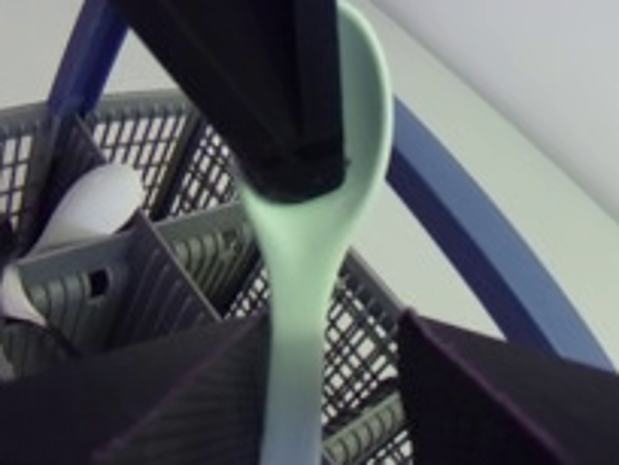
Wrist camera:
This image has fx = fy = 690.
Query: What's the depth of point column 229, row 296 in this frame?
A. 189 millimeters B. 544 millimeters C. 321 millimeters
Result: C. 321 millimeters
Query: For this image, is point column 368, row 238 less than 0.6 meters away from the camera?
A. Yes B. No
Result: A. Yes
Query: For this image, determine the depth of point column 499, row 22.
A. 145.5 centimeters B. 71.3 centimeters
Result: B. 71.3 centimeters
